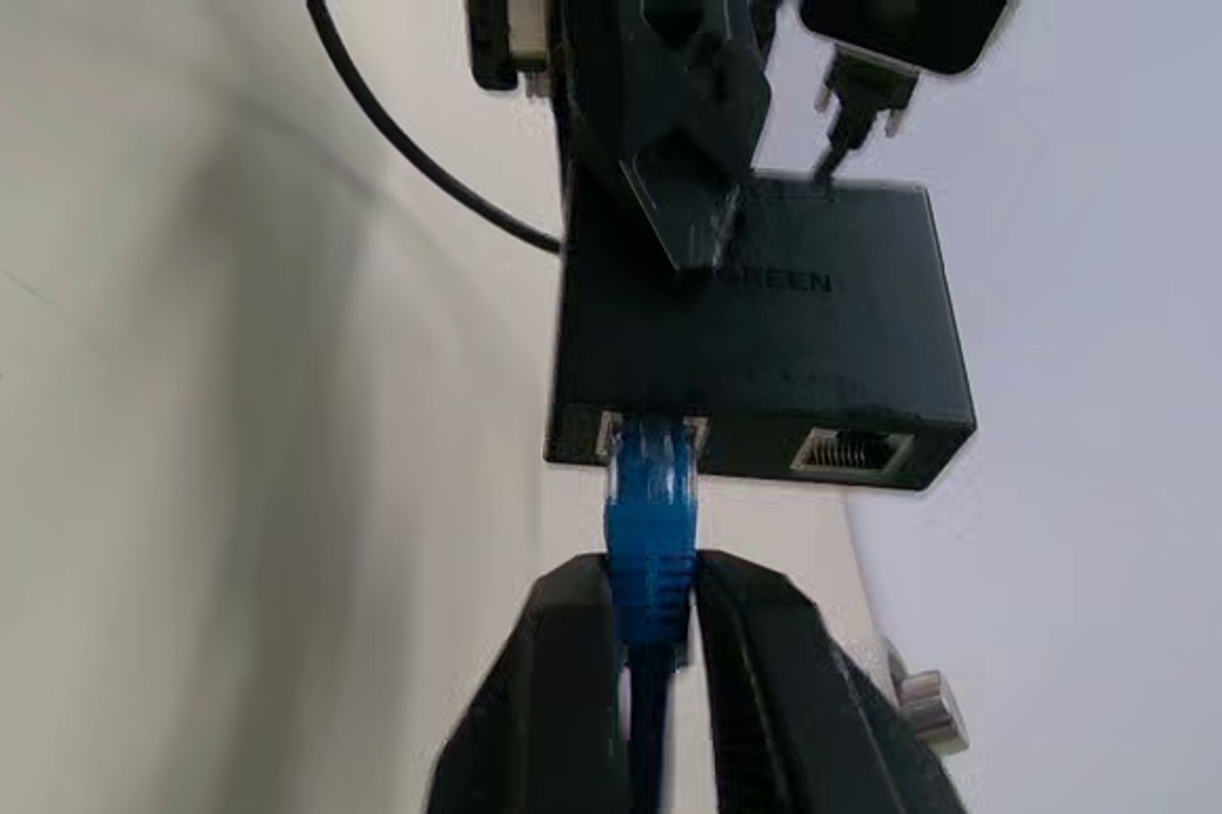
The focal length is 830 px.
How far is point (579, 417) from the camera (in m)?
0.104
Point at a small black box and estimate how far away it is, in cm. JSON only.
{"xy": [810, 356], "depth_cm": 10.8}
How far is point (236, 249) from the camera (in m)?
0.192
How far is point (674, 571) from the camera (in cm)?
9.5
